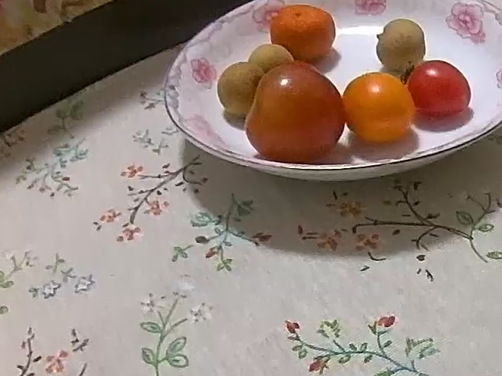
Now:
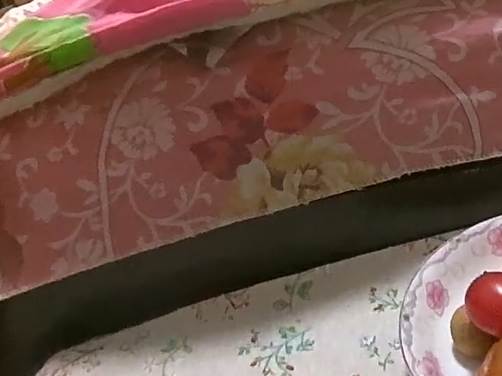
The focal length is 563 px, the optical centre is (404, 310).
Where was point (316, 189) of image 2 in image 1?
[79, 5]
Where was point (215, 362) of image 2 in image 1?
out of view
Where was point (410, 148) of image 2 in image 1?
out of view
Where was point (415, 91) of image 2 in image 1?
out of view
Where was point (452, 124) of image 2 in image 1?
out of view
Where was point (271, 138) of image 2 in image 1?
out of view
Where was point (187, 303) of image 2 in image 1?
out of view
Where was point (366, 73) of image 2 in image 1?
out of view
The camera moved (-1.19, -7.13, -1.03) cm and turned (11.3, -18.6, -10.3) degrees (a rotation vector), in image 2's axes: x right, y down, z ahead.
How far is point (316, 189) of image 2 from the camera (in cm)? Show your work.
Same point in image 1: (79, 5)
Lens distortion: too large to triangulate
Depth ≈ 34.4 cm
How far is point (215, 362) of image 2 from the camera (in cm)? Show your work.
Same point in image 1: out of view, so can't triangulate
Depth ≈ 33.1 cm
